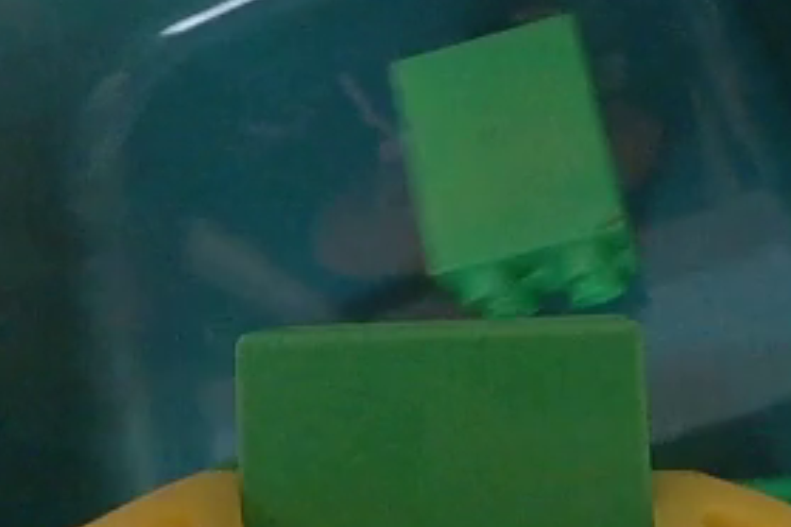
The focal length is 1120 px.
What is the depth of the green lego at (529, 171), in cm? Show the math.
Actual size ≈ 3.2 cm
Edges: (414, 199), (607, 153)
Size in the image = √((607 − 414)² + (199 − 153)²) = 198 px
Depth = focal length × actual size ÷ size in the image = 1120 × 3.2 ÷ 198 = 18.1 cm
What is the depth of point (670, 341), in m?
0.194
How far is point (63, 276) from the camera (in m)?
0.220
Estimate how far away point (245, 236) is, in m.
0.222
